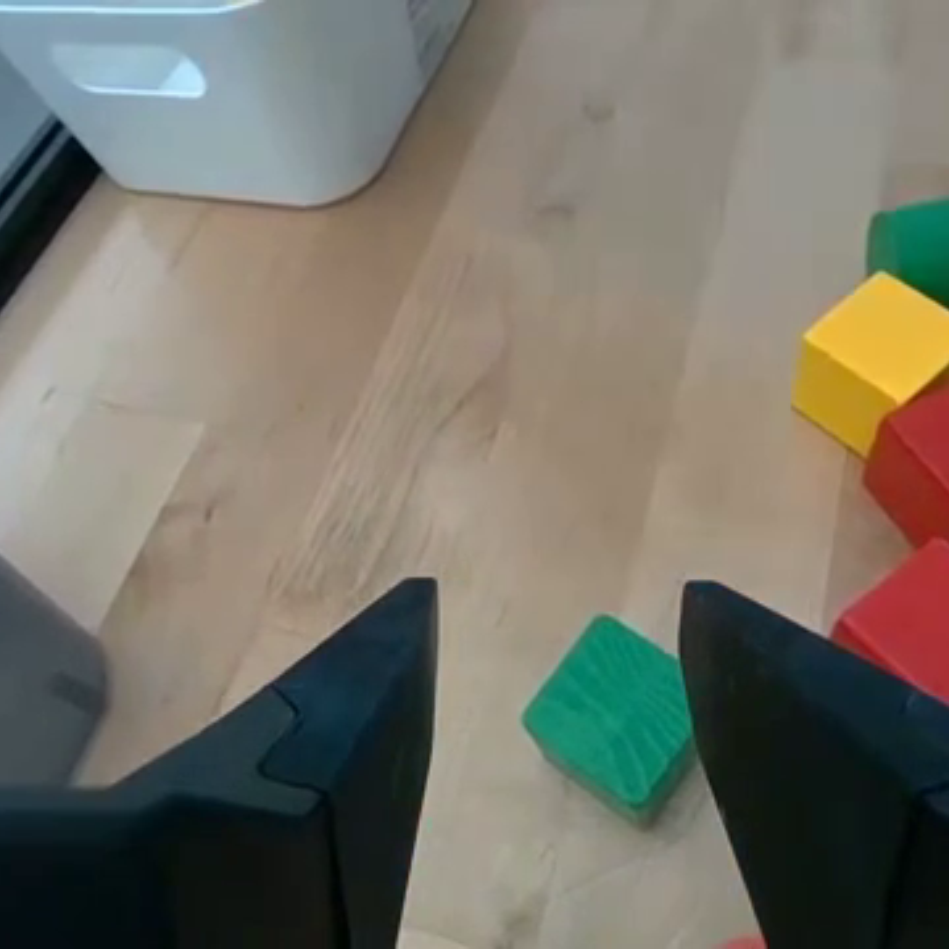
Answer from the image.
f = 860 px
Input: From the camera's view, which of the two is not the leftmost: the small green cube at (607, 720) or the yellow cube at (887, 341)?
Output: the yellow cube
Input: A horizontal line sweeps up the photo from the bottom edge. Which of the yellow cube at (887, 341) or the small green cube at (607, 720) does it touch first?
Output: the small green cube
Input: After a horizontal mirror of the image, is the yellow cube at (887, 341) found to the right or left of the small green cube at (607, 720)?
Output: left
